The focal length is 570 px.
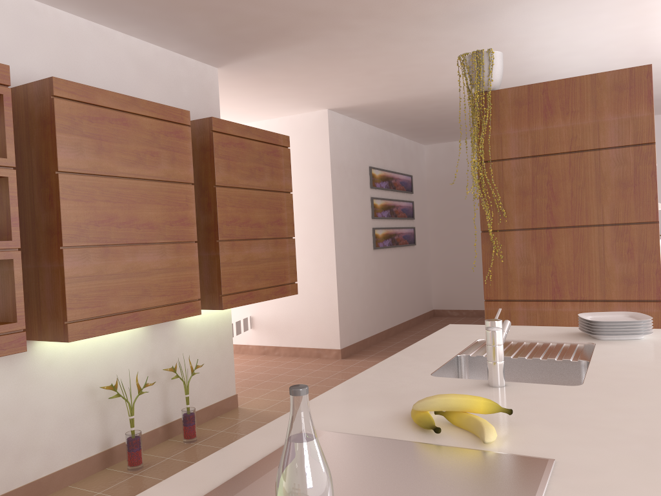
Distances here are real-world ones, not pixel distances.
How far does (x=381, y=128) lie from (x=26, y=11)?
4515 millimetres

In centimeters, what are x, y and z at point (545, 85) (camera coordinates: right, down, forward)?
(118, -89, 313)

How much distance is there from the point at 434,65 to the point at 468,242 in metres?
4.08

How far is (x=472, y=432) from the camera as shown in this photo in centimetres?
114

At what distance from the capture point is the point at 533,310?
3.20 m

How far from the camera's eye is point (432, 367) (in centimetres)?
173

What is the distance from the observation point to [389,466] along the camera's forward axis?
99 centimetres

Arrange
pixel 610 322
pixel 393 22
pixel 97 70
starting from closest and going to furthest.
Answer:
pixel 610 322, pixel 97 70, pixel 393 22

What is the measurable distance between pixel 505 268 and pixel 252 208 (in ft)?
5.54

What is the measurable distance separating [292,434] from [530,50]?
4.15m

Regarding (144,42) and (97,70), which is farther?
(144,42)

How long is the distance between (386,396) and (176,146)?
2.28 m

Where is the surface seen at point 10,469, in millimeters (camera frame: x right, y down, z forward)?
(-1511, 1048, 2705)

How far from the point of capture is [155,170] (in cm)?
310

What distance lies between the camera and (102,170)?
279 cm

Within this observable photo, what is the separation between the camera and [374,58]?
4.16 m

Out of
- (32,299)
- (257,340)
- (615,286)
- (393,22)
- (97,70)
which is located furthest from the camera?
(257,340)

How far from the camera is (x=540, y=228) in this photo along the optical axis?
125 inches

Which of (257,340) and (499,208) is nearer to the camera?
(499,208)

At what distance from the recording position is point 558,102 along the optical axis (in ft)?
10.2

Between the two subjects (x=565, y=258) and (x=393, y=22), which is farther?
(x=393, y=22)

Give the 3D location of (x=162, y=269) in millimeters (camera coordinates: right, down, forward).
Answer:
(-913, 118, 3121)

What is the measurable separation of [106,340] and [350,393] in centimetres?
218
